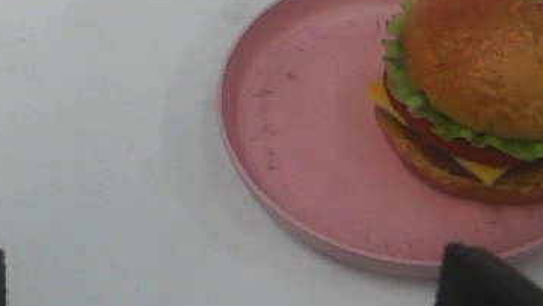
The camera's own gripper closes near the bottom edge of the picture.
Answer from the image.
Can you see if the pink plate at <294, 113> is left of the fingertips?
No
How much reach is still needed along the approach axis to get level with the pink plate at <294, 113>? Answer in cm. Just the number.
31.0
